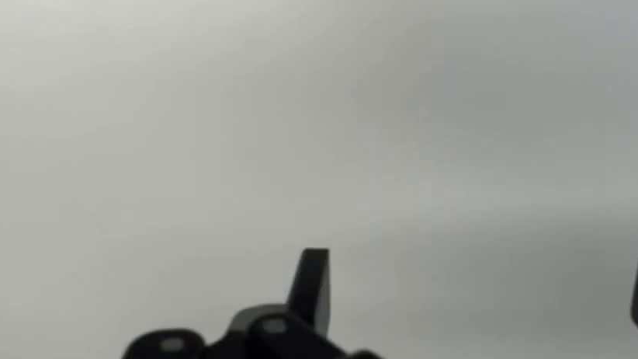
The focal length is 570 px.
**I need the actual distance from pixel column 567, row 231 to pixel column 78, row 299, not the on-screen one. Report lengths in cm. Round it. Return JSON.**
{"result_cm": 38}

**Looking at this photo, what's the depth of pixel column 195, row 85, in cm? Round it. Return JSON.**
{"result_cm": 42}

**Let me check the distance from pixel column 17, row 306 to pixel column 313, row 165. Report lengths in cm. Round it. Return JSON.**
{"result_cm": 27}

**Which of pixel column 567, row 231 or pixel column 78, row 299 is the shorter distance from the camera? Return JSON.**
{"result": "pixel column 567, row 231"}

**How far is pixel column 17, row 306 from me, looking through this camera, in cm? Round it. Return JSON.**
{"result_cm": 48}

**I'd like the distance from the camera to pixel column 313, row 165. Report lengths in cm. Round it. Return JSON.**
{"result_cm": 41}

